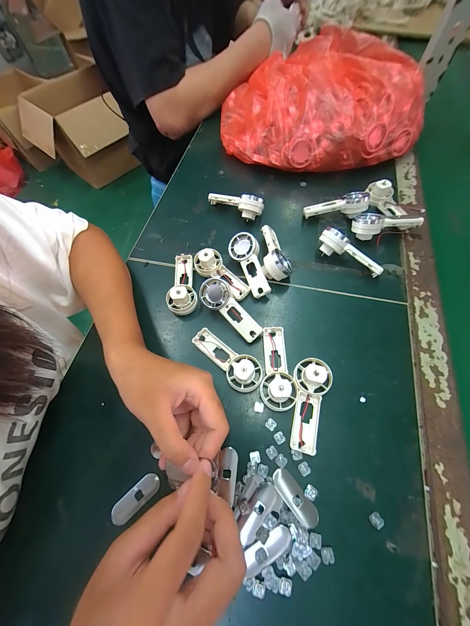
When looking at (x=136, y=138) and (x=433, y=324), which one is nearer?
(x=433, y=324)

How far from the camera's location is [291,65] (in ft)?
1.285

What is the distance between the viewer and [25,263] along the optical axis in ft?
0.832

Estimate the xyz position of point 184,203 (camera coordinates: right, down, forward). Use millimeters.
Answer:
(-88, -192, 411)

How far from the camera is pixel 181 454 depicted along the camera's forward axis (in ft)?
0.589

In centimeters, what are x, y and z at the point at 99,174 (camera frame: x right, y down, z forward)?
(-82.6, -84.6, 143.7)

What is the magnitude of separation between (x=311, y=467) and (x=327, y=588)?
3.24 inches

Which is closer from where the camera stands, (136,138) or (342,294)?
(342,294)

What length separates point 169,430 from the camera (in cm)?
18.2

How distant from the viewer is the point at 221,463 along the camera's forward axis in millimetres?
230

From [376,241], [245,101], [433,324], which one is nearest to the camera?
[433,324]

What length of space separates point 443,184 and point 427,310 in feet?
1.233

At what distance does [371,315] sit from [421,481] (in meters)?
0.174

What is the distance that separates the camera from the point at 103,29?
0.455m

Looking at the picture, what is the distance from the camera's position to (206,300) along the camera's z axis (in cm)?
29.8

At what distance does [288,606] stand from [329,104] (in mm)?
579

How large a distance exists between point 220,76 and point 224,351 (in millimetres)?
571

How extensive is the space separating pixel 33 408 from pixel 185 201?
1.185 feet

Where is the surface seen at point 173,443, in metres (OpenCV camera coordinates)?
(-0.047, 0.099, 0.180)

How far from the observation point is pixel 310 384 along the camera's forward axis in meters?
0.251

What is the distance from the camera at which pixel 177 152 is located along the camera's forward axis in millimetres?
650

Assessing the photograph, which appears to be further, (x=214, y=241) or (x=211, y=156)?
(x=211, y=156)

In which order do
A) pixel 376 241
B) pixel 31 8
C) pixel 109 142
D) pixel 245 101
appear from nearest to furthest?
pixel 376 241 < pixel 245 101 < pixel 31 8 < pixel 109 142
